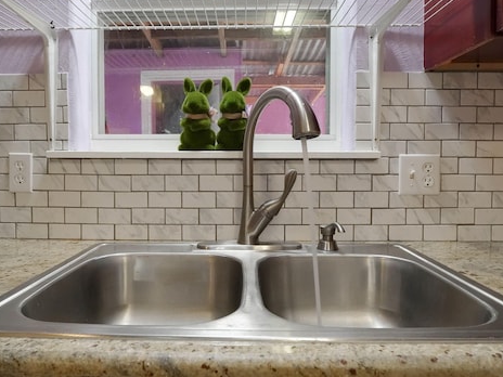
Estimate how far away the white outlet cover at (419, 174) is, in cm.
109.1
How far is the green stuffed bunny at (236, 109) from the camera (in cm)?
112.4
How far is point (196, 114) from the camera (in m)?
1.130
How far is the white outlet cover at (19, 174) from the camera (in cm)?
112.6
